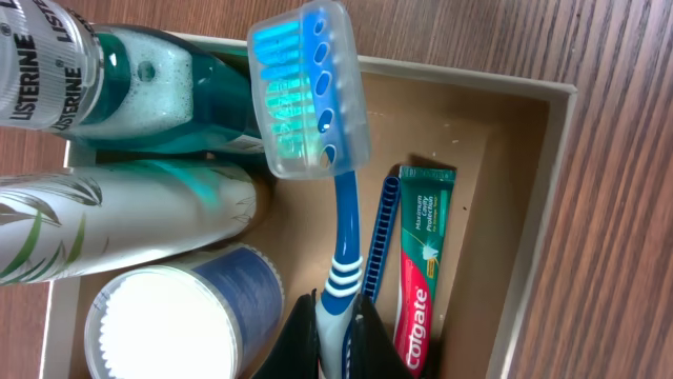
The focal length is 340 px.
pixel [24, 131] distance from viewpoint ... 27.7 cm
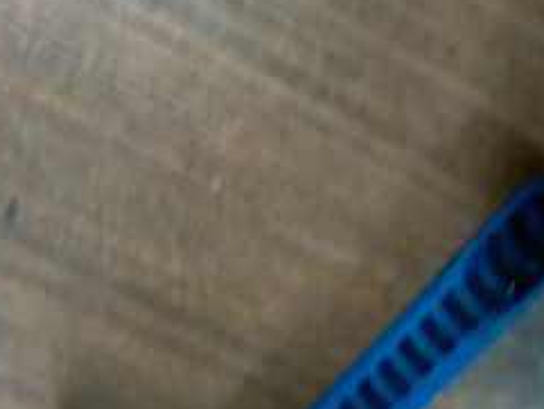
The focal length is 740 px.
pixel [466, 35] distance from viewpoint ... 8.8 cm
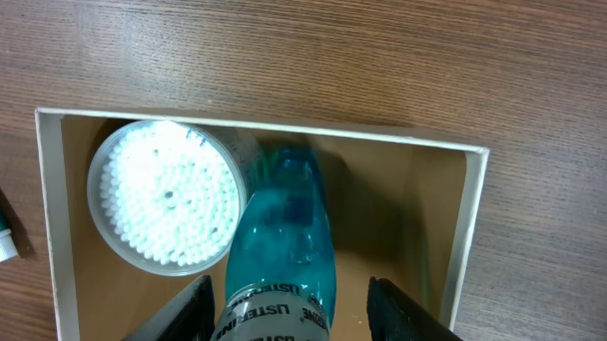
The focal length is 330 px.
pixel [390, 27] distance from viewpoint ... 21.1 cm
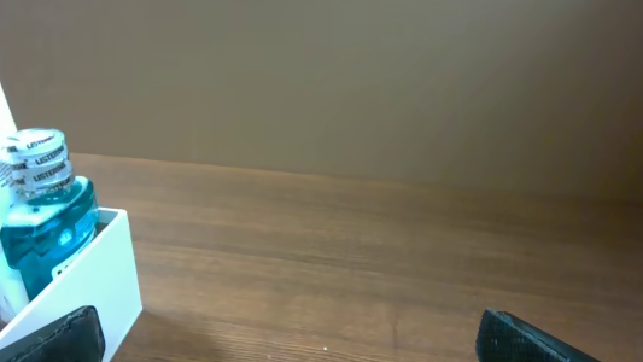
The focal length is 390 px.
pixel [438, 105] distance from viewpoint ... 57.7 cm
